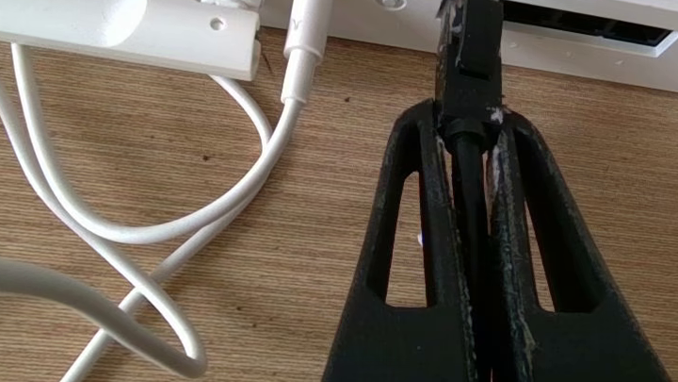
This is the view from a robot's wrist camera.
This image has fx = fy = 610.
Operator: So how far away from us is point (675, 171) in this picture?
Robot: 14.0 cm
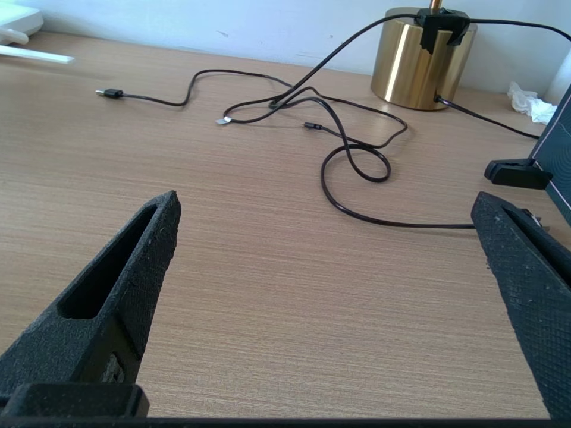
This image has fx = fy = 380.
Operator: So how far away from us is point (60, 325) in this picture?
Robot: 7.1 cm
